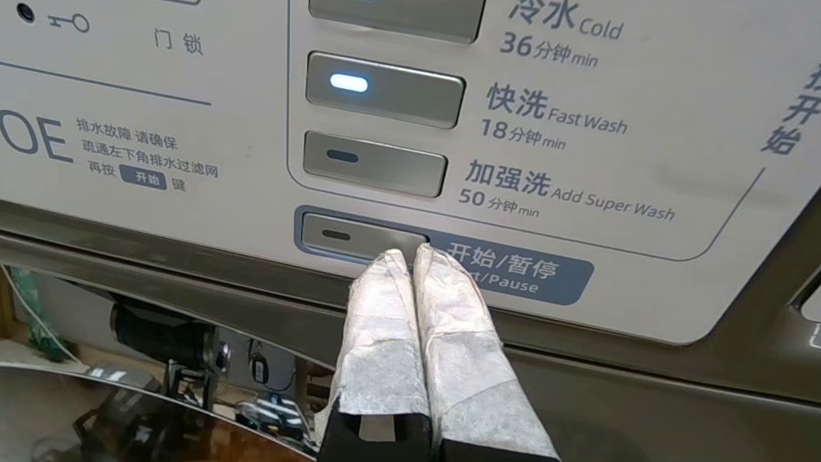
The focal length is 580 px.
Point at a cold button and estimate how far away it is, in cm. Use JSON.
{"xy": [399, 93], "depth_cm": 10.3}
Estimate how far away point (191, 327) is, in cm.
17.3
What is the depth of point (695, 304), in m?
0.125
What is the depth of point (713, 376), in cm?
14.0
